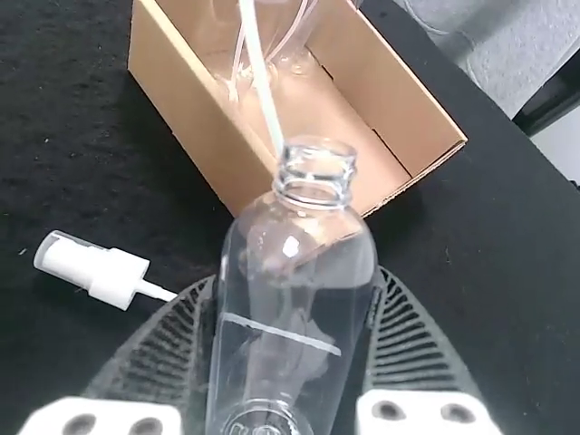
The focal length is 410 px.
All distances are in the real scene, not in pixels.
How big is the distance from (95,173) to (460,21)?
51.3cm

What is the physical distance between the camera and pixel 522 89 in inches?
20.66

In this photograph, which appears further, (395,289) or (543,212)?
(543,212)

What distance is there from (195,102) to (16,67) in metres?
0.093

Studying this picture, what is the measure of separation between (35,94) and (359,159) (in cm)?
19.3

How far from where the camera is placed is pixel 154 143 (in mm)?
221

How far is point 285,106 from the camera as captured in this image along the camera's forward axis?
0.905 feet

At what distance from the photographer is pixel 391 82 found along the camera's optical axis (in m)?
0.276

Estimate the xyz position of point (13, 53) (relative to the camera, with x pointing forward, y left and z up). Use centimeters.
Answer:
(20.8, 13.8, 8.1)

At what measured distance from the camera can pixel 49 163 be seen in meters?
0.193

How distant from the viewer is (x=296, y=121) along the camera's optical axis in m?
0.274

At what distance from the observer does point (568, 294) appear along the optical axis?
1.026 ft

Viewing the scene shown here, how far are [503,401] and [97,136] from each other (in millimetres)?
272

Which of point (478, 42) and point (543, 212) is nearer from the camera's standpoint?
point (543, 212)

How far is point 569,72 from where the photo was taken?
103.8 centimetres

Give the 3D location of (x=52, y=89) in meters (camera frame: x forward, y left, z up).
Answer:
(0.209, 0.118, 0.063)

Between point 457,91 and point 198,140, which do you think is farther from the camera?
point 457,91
